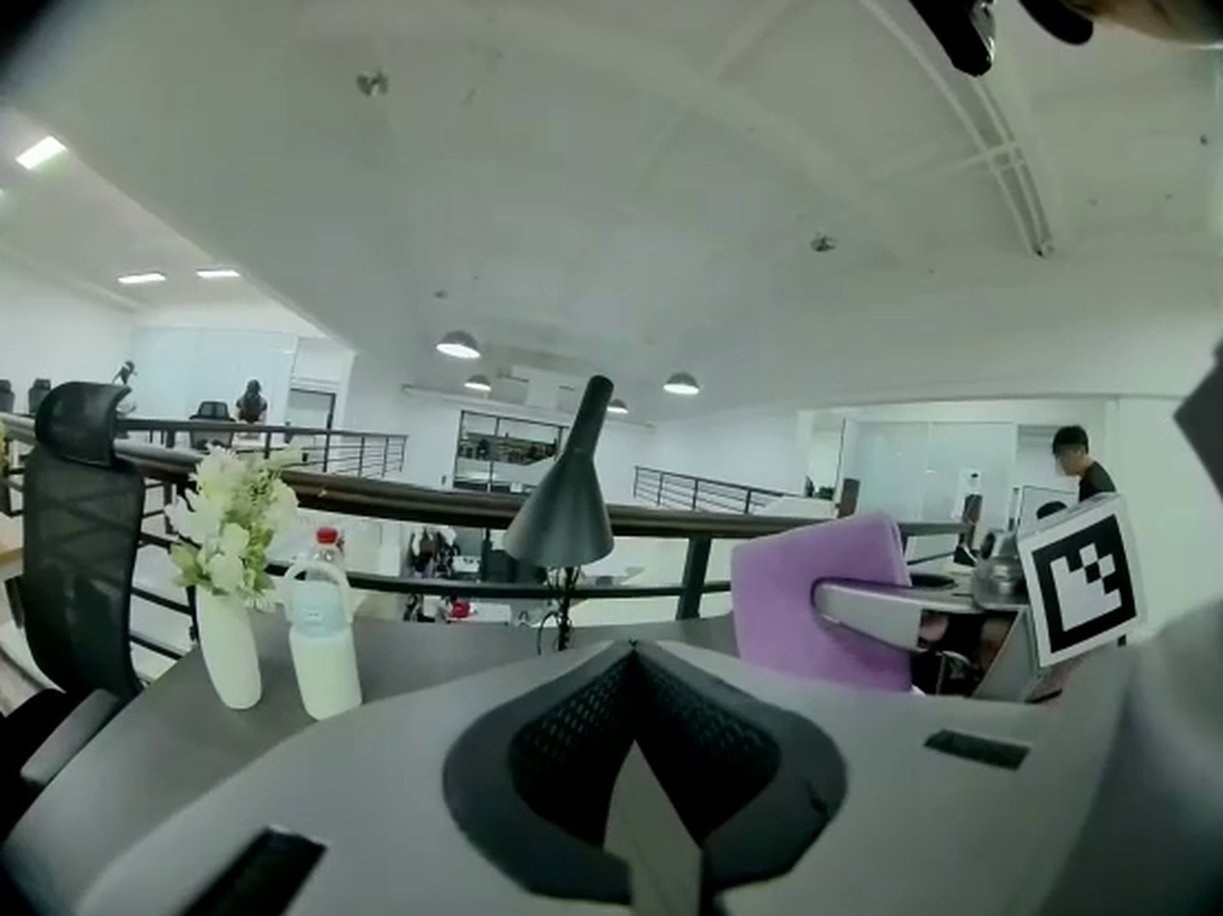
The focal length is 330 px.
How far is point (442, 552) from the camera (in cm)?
618.3
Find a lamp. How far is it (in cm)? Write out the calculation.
Location: (559, 526)
Opposite edges: (535, 491), (609, 527)
Size in pixels = √((609 − 535)² + (527 − 491)²) = 82 px
Physical size ≈ 10.3 cm
Depth = focal length × physical size / size in pixels = 330 × 10.3 / 82 = 41.5 cm
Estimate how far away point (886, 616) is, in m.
0.159
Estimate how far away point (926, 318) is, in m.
2.563
